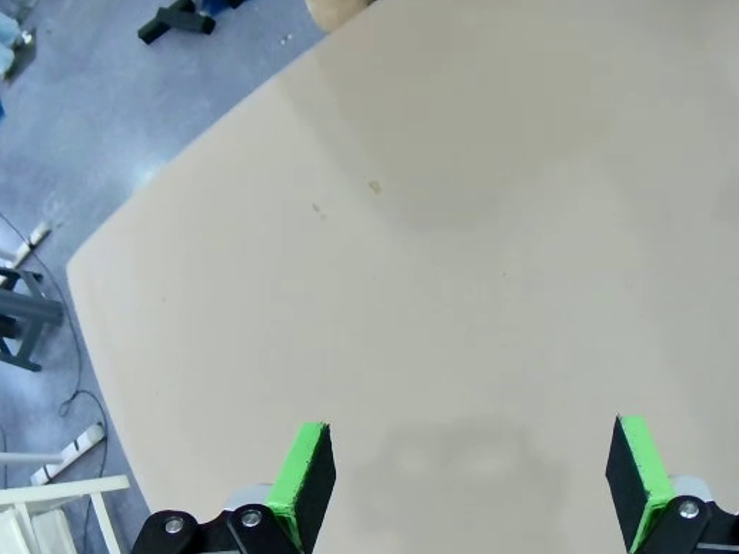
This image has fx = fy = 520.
Relative to the camera, the surface at column 229, row 169 is deeper than the surface at column 546, row 26 by 3.3 in.
From the lens, the surface at column 378, row 54 is about 18.8 in away.
The distance between the lens and the surface at column 448, row 134 is 17.1 in.
Between the surface at column 465, row 173 and the surface at column 599, row 296, the one more in the foreground is the surface at column 599, row 296.
By my estimate, the surface at column 453, row 420 is 15.1 in from the camera.
